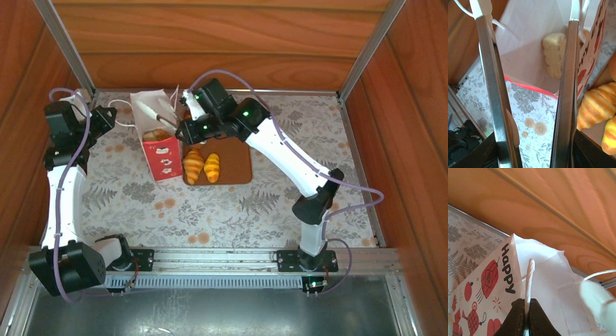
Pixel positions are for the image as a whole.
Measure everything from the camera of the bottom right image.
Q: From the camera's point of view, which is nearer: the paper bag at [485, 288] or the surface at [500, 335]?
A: the surface at [500, 335]
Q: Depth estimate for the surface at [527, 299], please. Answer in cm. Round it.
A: around 9 cm
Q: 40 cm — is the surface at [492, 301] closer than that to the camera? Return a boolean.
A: true
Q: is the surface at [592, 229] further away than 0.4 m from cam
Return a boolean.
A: true
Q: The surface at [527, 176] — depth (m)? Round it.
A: around 0.45 m
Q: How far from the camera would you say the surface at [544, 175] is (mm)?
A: around 452 mm
